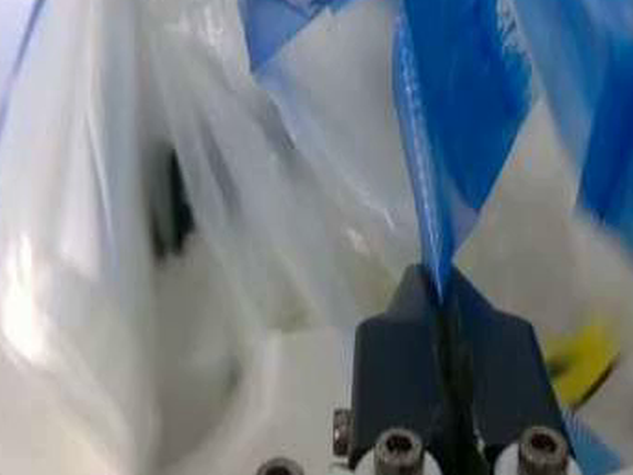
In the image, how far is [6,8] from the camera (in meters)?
0.229

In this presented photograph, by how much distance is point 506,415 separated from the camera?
9.1 cm

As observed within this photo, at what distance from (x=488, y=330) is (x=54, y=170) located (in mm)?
129

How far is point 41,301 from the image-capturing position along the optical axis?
0.581 feet

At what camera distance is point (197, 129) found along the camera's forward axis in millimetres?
270

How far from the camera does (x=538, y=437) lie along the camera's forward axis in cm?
8.4

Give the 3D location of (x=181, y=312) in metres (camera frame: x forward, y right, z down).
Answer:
(0.281, -0.061, 0.026)

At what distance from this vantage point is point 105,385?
18.6 centimetres

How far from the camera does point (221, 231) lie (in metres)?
0.283

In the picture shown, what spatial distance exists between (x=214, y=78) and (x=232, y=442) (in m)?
0.133

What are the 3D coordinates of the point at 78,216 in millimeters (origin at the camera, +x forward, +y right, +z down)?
(178, -67, -4)

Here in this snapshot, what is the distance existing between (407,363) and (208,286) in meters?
0.192

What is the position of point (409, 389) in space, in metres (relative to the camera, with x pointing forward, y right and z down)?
(0.100, 0.016, 0.019)

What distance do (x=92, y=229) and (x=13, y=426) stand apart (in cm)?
12.4

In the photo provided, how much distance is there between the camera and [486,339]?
10.9cm

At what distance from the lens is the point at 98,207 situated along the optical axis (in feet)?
0.590

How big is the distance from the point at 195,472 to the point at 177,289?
0.073m
